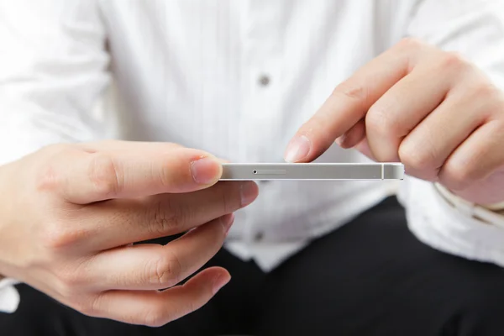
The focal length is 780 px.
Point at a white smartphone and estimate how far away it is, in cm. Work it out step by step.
Position in the image: (311, 171)
Edges: (223, 171), (403, 170)
Size in pixels = √((403 - 223)² + (171 - 170)²) = 180 px
True size ≈ 8.2 cm
Distance from the camera = focal length · true size / size in pixels = 780 · 8.2 / 180 = 35.5 cm
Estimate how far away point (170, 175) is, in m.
0.360
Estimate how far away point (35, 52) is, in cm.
51.3
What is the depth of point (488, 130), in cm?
40.2
